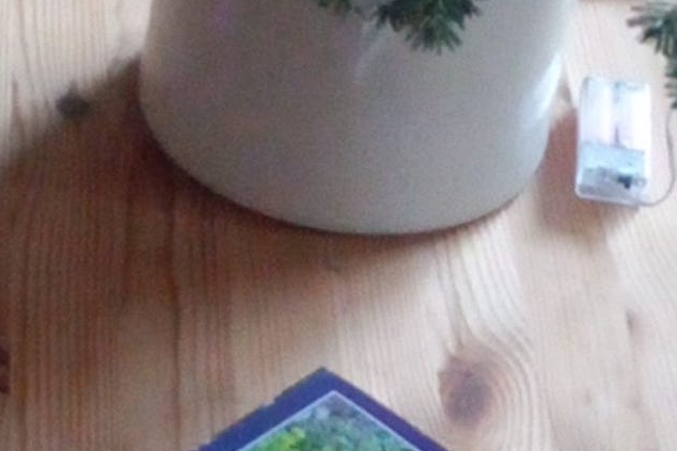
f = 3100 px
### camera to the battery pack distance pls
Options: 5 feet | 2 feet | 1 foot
5 feet

